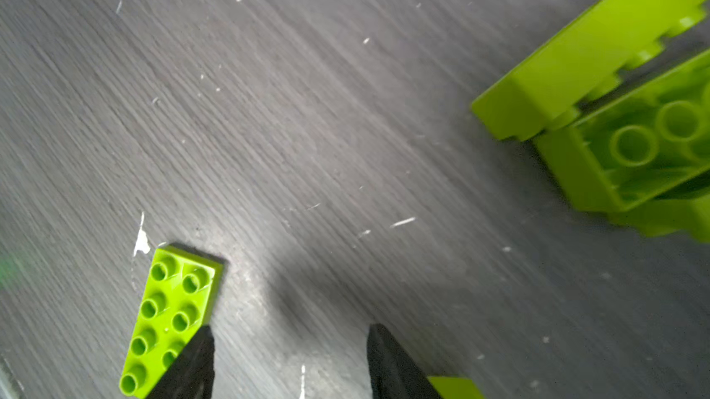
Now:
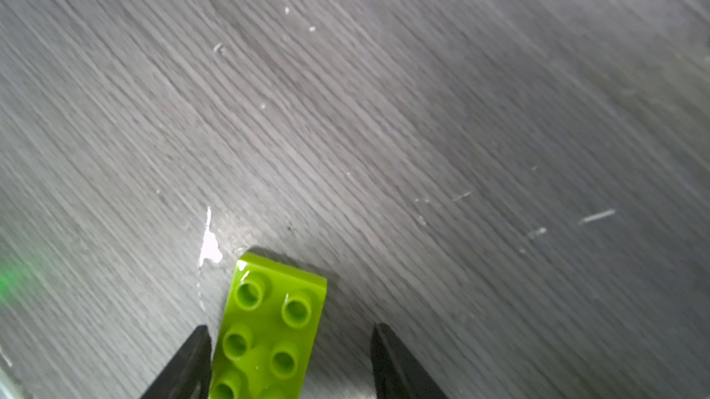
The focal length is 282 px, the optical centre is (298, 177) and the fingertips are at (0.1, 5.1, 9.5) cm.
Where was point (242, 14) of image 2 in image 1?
[172, 78]
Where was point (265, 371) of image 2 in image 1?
[168, 329]
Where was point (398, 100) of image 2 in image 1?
[272, 139]
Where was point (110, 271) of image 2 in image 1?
[70, 260]
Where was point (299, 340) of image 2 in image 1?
[193, 306]
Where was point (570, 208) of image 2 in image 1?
[385, 216]
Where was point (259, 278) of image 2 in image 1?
[169, 260]
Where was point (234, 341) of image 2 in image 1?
[147, 307]
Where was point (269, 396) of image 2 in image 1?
[169, 347]
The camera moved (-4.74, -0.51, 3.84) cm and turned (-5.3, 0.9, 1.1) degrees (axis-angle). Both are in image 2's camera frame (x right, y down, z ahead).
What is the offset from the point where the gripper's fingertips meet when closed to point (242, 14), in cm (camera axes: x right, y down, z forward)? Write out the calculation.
Same point in image 1: (172, 78)
Lens distortion: small
With the camera's turn undone = (172, 78) rotated by (5.3, -0.9, -1.1) degrees = (160, 49)
Disparity in x = 160 - 242 = -82 px
Pixels from centre = 160 - 298 = -138 px
Depth = (focal length * move right - pixels from centre * move ahead) / disparity = (282 * (-4.74) - (-138) * 3.84) / (-82) = (-1336.68 - (-529.92)) / (-82) = -806.76 / (-82) = 9.8 cm
Right of the camera ~ -2.0 cm
Down from the camera ~ -5.3 cm
From the fingertips = (right, down, depth) - fingertips = (-2.0, -5.3, 9.8) - (0.1, 5.1, 9.5) = (-2.1, -10.4, 0.3) cm
If I closed now, would that point be between the fingertips? no
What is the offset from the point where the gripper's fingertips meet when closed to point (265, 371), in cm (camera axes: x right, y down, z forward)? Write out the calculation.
Same point in image 1: (168, 329)
Lens distortion: small
With the camera's turn undone = (168, 329) rotated by (5.3, -0.9, -1.1) degrees = (171, 300)
Disparity in x = 171 - 265 = -94 px
Pixels from centre = 171 - 298 = -127 px
Depth = (focal length * move right - pixels from centre * move ahead) / disparity = (282 * (-4.74) - (-127) * 3.84) / (-94) = (-1336.68 - (-487.68)) / (-94) = -849 / (-94) = 9.0 cm
Right of the camera ~ -1.1 cm
Down from the camera ~ 5.8 cm
From the fingertips = (right, down, depth) - fingertips = (-1.1, 5.8, 9.0) - (0.1, 5.1, 9.5) = (-1.2, 0.7, -0.5) cm
If I closed now, would that point be between the fingertips? yes
